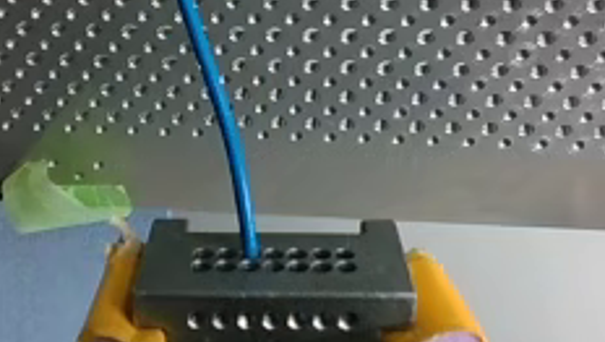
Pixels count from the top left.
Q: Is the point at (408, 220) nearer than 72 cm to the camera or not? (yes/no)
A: yes
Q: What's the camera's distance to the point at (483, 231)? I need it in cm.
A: 51.3
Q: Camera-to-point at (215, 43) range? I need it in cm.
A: 42.7
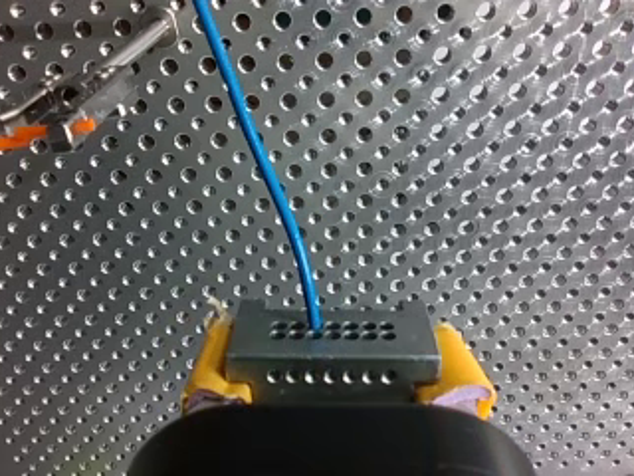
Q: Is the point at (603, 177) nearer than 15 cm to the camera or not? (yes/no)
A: no
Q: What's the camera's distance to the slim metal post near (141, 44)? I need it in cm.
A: 25.8
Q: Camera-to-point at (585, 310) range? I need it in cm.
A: 38.3
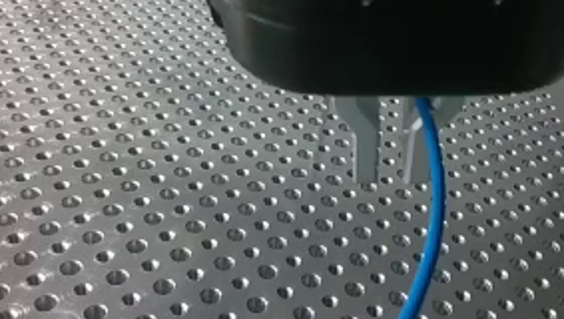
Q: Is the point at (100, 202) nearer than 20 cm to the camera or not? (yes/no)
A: no
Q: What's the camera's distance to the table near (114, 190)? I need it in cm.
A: 31.2
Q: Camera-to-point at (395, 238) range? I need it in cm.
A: 30.4
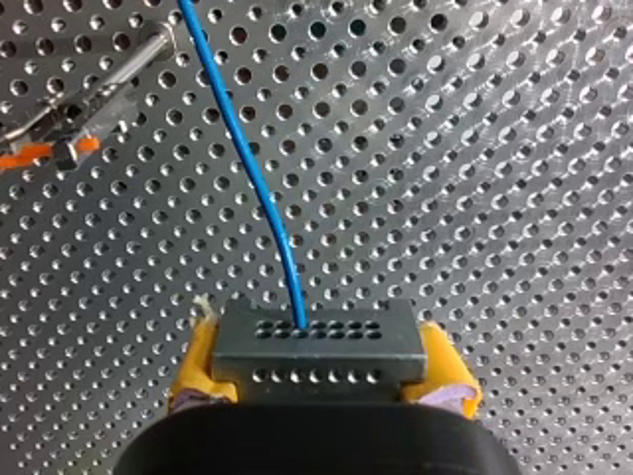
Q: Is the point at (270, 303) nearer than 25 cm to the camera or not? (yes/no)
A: no
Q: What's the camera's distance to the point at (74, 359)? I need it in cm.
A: 40.9
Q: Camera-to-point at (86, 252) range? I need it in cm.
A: 36.7
